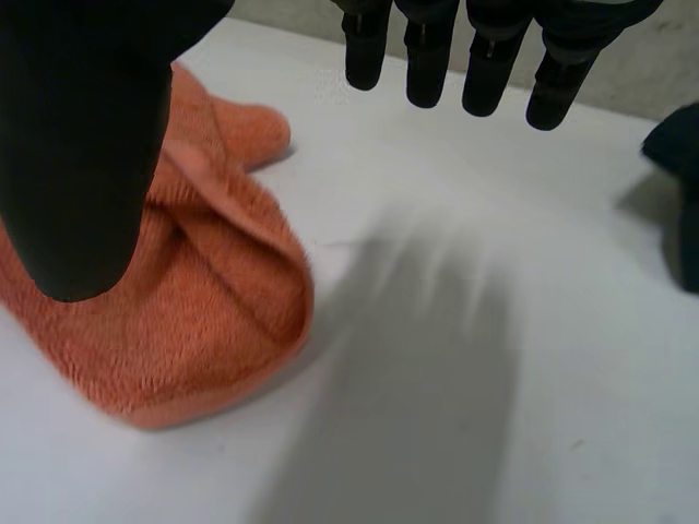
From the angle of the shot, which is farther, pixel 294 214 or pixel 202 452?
pixel 294 214

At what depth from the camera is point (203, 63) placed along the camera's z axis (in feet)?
1.623

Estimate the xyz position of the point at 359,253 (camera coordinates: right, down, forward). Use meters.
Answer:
(0.008, -0.003, 0.245)

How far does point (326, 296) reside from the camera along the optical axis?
0.217 metres

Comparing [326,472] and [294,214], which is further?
[294,214]

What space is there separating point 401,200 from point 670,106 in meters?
0.503

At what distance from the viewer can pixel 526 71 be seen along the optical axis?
24.11 inches

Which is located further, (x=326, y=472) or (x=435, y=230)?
(x=435, y=230)

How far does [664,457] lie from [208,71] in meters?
0.502

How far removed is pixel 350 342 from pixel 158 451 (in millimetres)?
87

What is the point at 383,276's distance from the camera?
0.231m

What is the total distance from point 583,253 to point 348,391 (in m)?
0.190

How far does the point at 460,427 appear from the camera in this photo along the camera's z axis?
0.167 m

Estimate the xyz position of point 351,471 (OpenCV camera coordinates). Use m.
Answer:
(0.002, 0.075, 0.151)

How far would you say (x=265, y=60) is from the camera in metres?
0.545

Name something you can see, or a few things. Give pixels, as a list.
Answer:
- towel (187,317)

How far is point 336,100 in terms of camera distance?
17.52 inches

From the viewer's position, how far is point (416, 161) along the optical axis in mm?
352
